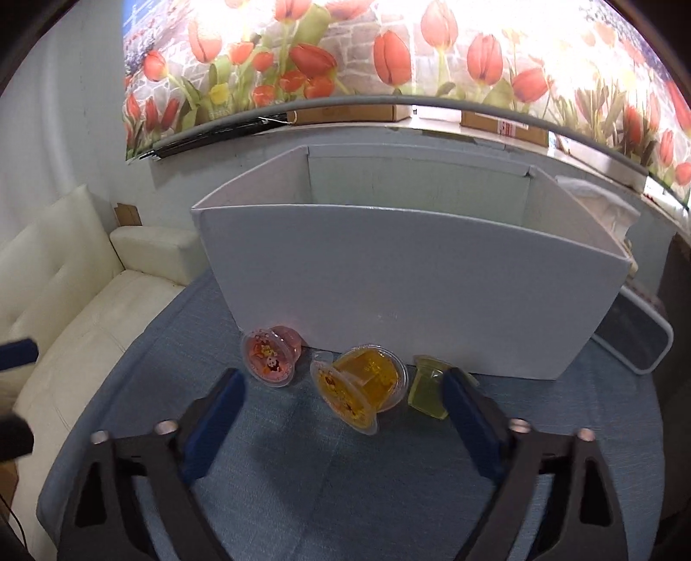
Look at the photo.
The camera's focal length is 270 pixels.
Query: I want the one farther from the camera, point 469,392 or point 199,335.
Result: point 199,335
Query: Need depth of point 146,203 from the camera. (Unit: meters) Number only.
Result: 0.724
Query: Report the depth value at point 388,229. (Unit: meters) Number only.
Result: 0.123
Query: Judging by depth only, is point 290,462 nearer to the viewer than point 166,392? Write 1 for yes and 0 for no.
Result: 1
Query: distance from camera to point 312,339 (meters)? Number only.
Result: 0.202
